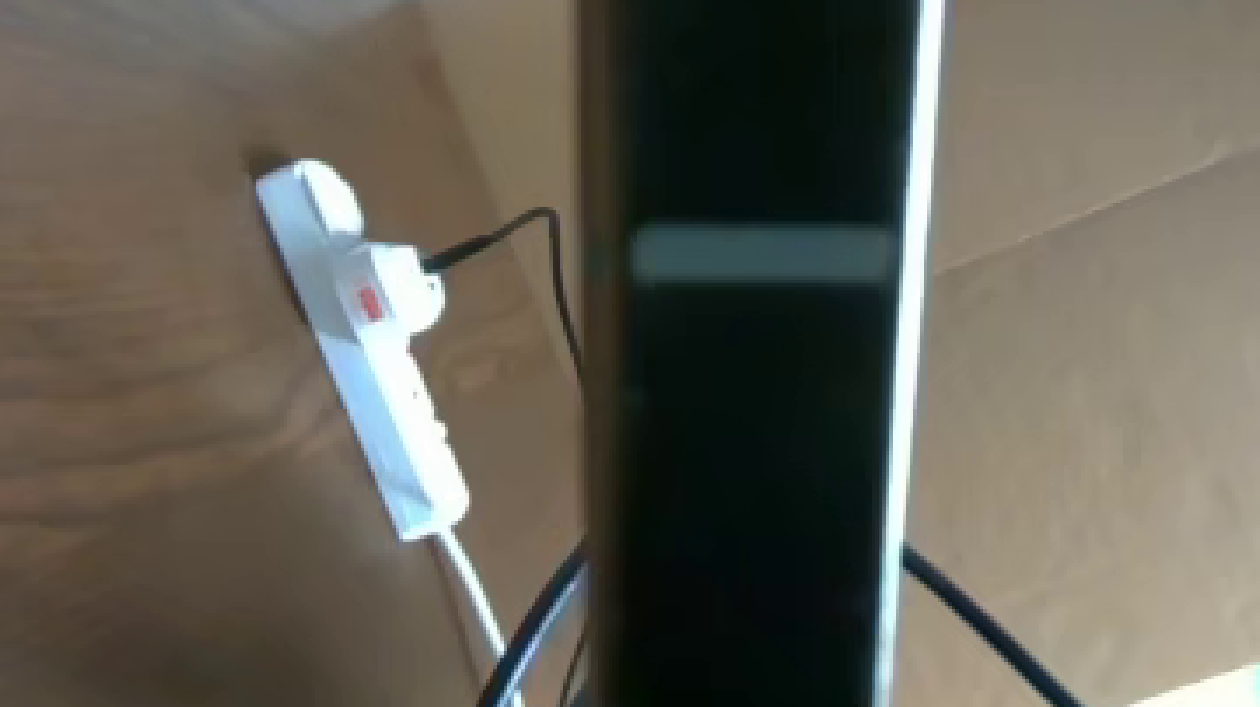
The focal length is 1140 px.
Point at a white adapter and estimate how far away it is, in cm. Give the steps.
Position in the image: (372, 299)
Edge pixels: (316, 164), (463, 512)
Size in pixels = √((463 − 316)² + (512 − 164)²) = 378 px
Physical size ≈ 20.1 cm
Depth = focal length × physical size / size in pixels = 1140 × 20.1 / 378 = 60.6 cm
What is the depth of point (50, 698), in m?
0.33
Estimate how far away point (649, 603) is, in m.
0.05
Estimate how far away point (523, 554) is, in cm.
74.9
